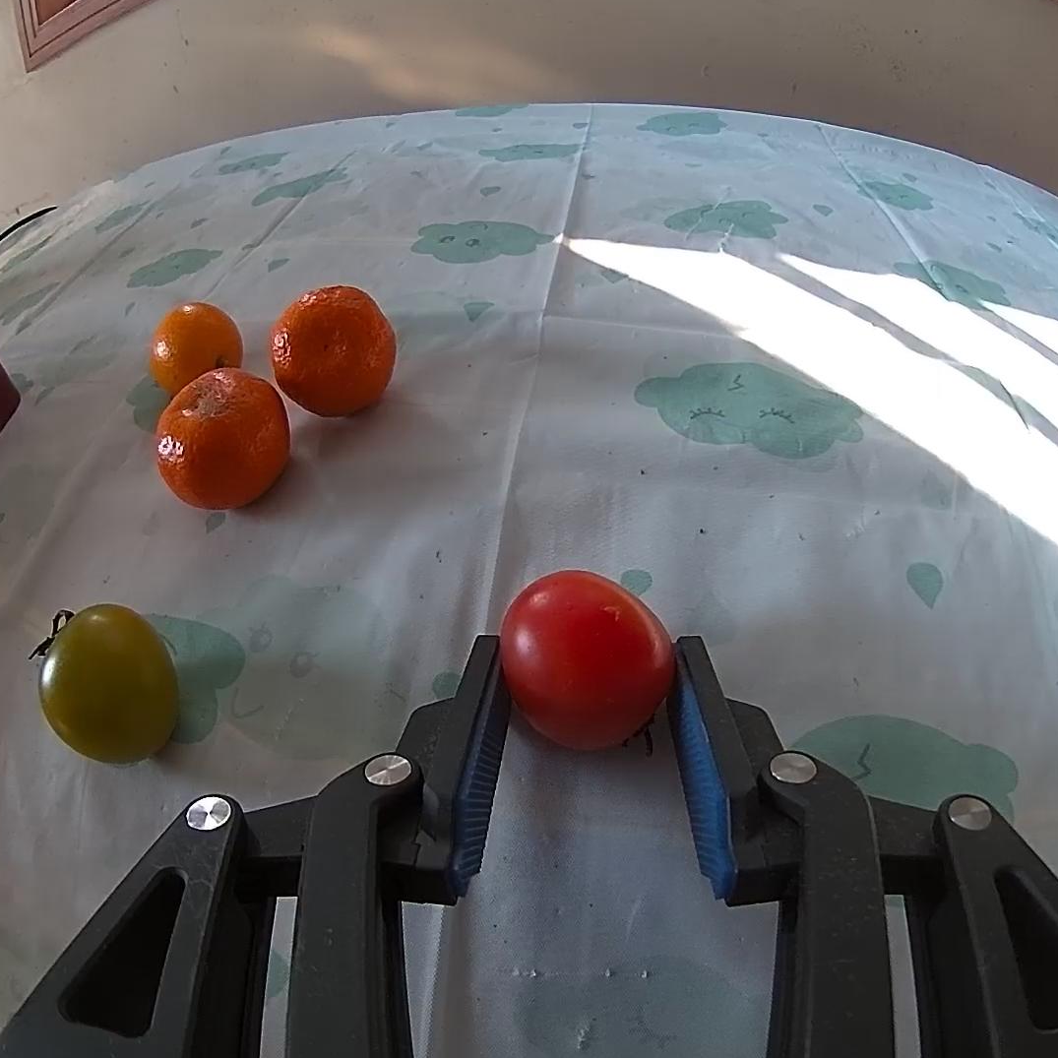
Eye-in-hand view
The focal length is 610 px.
The red tomato at column 588, row 659 is approximately three centimetres in width.
The camera sees the green tomato at column 109, row 683 at a depth of nine centimetres.
The depth of the red tomato at column 588, row 659 is ten centimetres.
